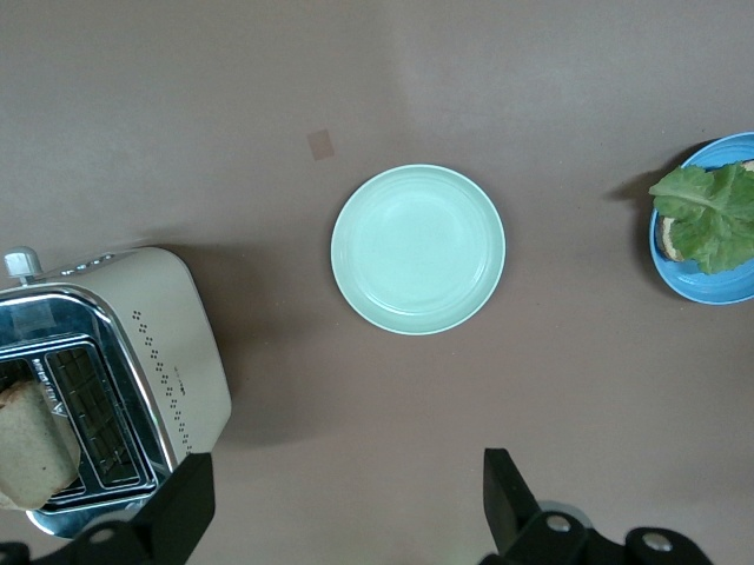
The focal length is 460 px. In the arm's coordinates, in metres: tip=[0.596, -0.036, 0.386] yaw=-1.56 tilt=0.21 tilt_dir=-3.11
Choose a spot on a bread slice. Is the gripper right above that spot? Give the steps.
Bread slice: at (40, 456)
Going straight down, the gripper lands at: (369, 243)
Gap right in the picture ≈ -0.290 m
Gap up in the picture ≈ -0.146 m
Picture right, in the arm's axes = (cos(yaw), sin(yaw)) = (cos(-1.56), sin(-1.56)) = (0.011, -1.000)
Picture up, in the arm's axes = (-sin(yaw), cos(yaw)) = (1.000, 0.011)
Move = gap right × picture right + gap up × picture up = -0.290 × (0.011, -1.000) + (-0.146) × (1.000, 0.011) = (-0.149, 0.288) m
Goal = tip + move = (0.596, -0.036) + (-0.149, 0.288) = (0.447, 0.252) m
Length of the move = √((-0.149)² + 0.288²) = 0.324 m
Lined up (within 0.02 m)? 0.324 ≥ 0.02, so no
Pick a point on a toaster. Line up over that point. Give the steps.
Toaster: at (111, 330)
Going straight down, the gripper lands at: (369, 243)
Gap right in the picture ≈ -0.213 m
Gap up in the picture ≈ -0.034 m
Picture right, in the arm's axes = (cos(yaw), sin(yaw)) = (cos(-1.56), sin(-1.56)) = (0.011, -1.000)
Picture up, in the arm's axes = (-sin(yaw), cos(yaw)) = (1.000, 0.011)
Move = gap right × picture right + gap up × picture up = -0.213 × (0.011, -1.000) + (-0.034) × (1.000, 0.011) = (-0.036, 0.213) m
Goal = tip + move = (0.596, -0.036) + (-0.036, 0.213) = (0.560, 0.177) m
Length of the move = √((-0.036)² + 0.213²) = 0.216 m
Lined up before moving (within 0.02 m)? 0.216 ≥ 0.02, so no
